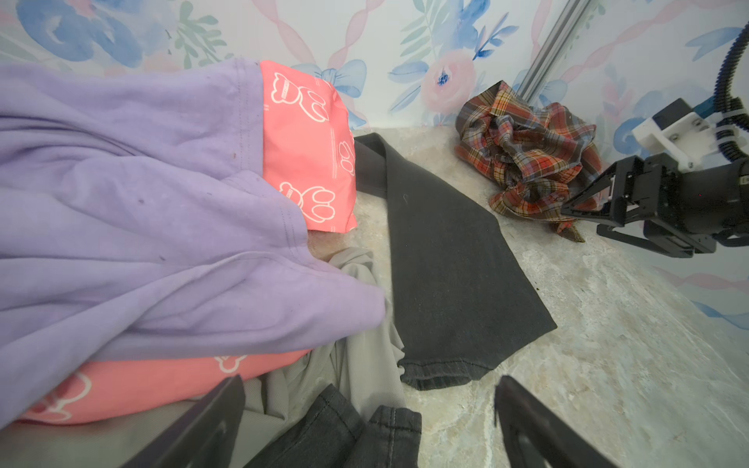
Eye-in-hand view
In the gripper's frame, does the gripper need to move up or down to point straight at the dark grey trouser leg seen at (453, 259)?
down
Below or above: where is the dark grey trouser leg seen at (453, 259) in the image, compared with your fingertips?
above
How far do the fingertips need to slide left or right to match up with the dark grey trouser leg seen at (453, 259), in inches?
4.7 in to the right
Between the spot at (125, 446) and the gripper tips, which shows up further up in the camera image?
the gripper tips
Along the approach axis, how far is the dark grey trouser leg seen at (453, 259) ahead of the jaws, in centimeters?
~24.5 cm
